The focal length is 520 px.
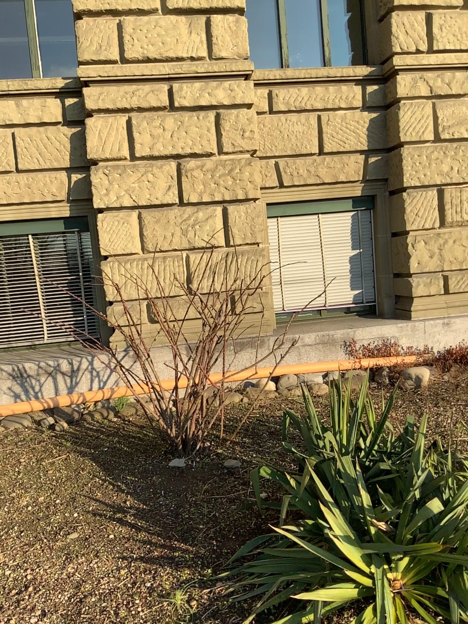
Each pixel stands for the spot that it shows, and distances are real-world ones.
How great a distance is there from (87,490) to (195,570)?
1.19 meters

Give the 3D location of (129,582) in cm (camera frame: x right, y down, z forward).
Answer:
(-48, 127, 238)

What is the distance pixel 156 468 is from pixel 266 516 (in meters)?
1.05

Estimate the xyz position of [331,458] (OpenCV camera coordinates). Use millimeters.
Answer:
(459, 714, 2410)

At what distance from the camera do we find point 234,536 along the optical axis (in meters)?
2.70

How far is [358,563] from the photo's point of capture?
204 centimetres

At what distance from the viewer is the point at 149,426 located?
450 centimetres

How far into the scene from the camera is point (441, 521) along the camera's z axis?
6.23ft

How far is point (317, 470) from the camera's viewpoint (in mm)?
2496

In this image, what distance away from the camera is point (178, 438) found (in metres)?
3.89

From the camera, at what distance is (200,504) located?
3041 mm

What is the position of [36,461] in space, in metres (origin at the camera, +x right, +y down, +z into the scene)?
(-1.49, 1.18, 3.92)

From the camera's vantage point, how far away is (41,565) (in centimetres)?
255

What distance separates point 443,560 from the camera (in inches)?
73.3
